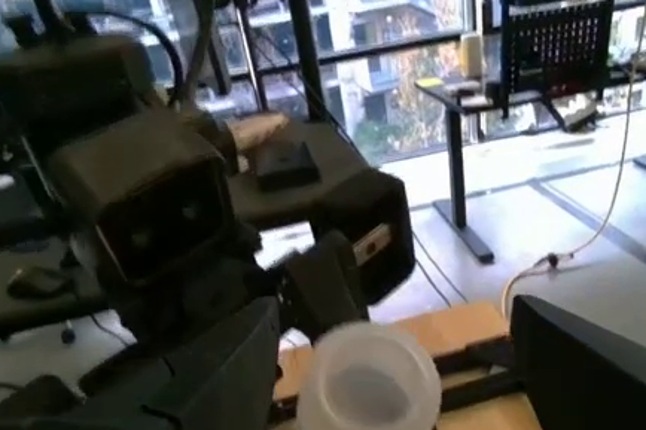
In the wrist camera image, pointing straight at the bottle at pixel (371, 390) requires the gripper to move down.
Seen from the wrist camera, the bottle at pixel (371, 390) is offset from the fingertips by seven millimetres to the left.
